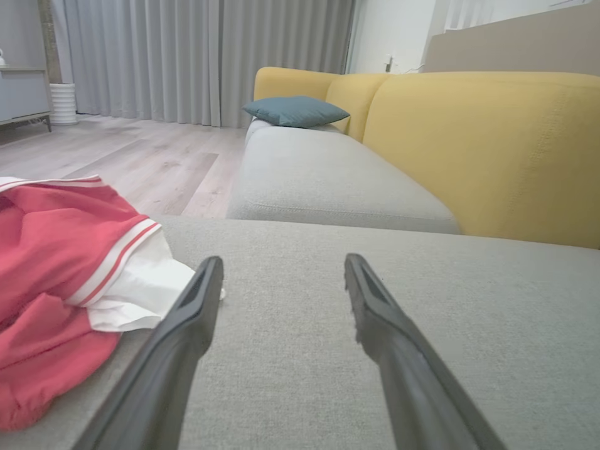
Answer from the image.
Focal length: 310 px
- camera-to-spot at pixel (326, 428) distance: 20.8 cm
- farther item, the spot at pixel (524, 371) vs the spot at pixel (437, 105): the spot at pixel (437, 105)
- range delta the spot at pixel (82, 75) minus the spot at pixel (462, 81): 233.6 cm
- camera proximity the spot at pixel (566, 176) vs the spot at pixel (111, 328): the spot at pixel (111, 328)
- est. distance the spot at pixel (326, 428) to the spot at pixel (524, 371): 19.1 cm
